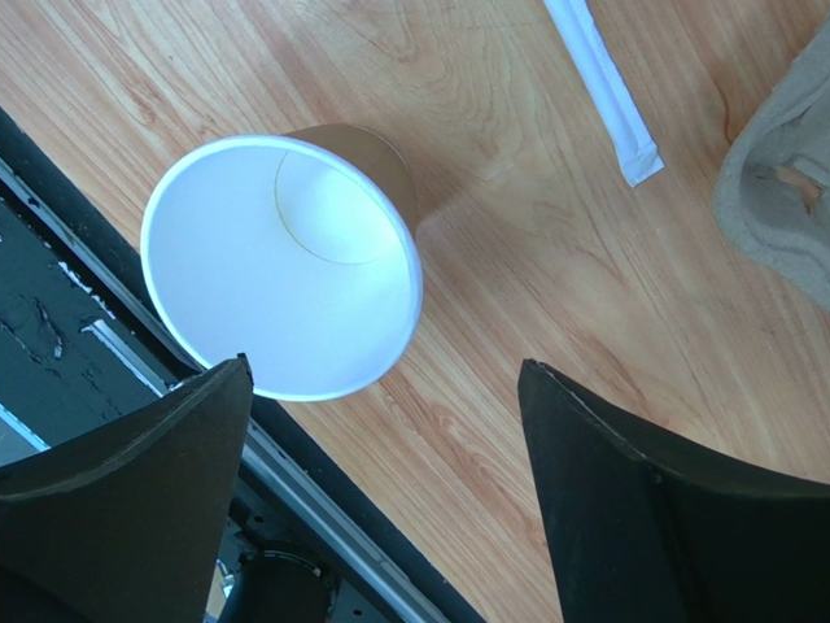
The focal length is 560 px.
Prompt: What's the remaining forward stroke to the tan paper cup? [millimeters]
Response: 85

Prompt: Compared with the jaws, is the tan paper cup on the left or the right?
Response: left

